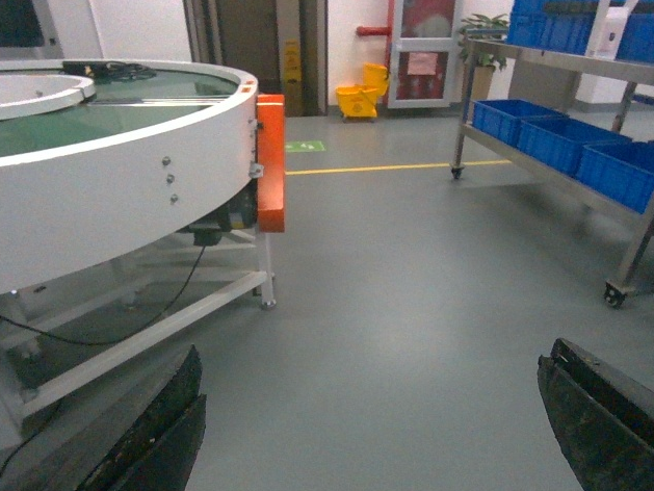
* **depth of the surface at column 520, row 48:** 2.2 m
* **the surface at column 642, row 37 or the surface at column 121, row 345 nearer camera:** The surface at column 121, row 345
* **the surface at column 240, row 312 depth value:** 1.7 m
